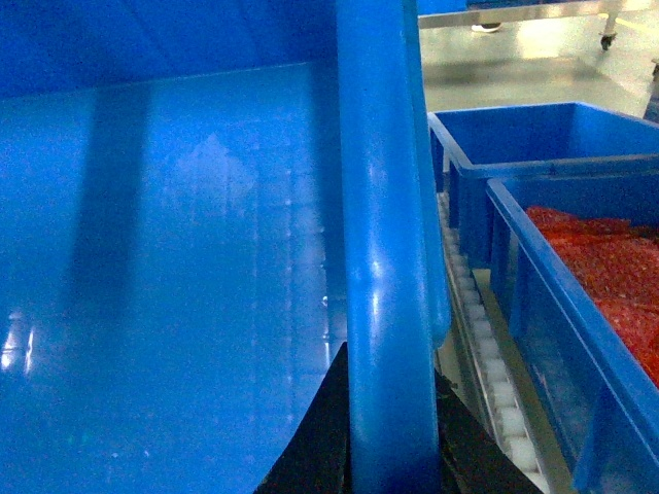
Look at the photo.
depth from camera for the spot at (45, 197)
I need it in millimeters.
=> Roughly 286 millimeters
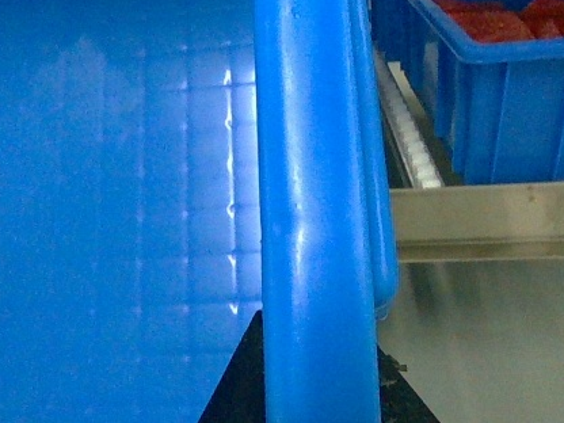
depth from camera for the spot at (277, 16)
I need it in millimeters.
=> Roughly 92 millimeters
